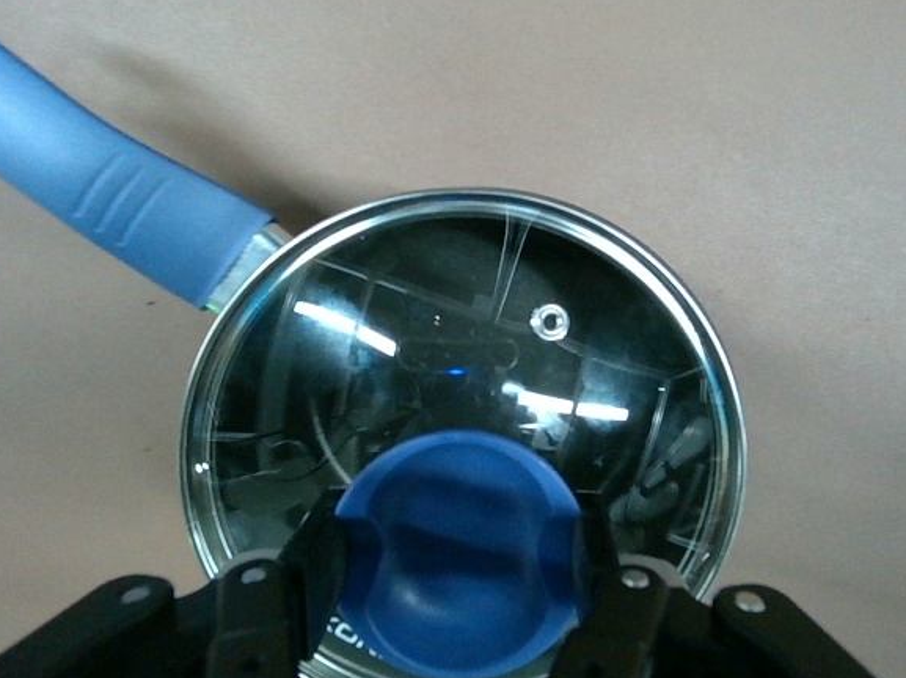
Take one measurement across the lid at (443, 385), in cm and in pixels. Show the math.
Actual span ≈ 16.0 cm
Edge pixels: (193, 375), (737, 398)
Span in the image = √((737 - 193)² + (398 - 375)²) = 544 px
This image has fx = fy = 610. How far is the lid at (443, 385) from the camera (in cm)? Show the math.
Distance from the camera = focal length · actual span / span in the image = 610 · 16.0 / 544 = 17.9 cm
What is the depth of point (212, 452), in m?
0.18
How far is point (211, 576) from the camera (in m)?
0.18
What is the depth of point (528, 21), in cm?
25.0
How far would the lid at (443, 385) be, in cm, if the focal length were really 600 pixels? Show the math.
Distance from the camera = focal length · actual span / span in the image = 600 · 16.0 / 544 = 17.6 cm
